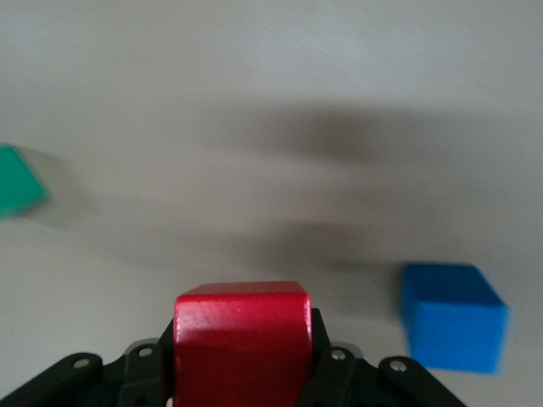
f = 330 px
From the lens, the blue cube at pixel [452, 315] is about 0.192 m away.
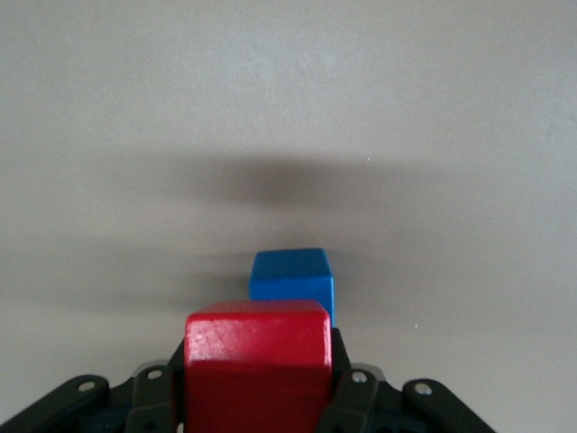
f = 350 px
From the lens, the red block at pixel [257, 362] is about 0.120 m away.
